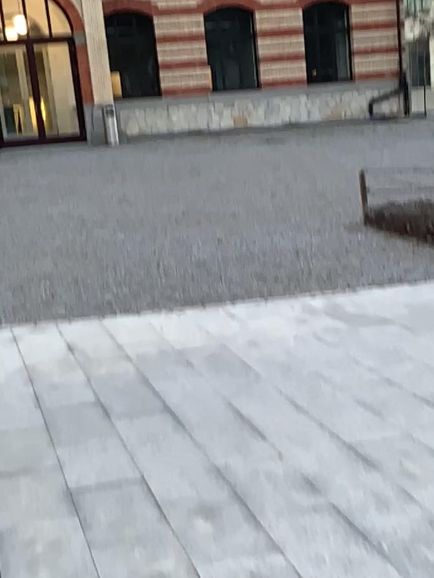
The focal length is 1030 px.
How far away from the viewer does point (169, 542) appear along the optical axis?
3.56 metres

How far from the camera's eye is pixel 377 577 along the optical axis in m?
3.20

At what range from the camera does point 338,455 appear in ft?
14.1

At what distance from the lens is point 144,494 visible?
158 inches

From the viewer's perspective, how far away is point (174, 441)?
15.1 feet
